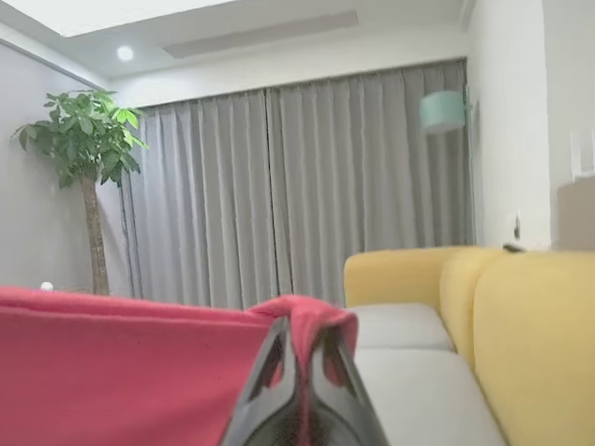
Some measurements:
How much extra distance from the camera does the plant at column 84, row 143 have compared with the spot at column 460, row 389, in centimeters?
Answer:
220 cm farther.
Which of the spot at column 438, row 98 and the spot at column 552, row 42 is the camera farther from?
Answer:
The spot at column 438, row 98 is farther.
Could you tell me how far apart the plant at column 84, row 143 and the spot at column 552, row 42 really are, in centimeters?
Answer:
approx 284 cm
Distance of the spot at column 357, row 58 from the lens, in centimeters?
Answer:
The spot at column 357, row 58 sits about 376 cm away.
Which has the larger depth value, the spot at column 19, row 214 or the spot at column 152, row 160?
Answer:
The spot at column 152, row 160 is deeper.
